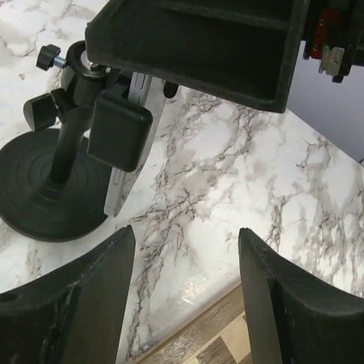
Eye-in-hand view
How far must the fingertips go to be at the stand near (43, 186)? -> ~0.208 m
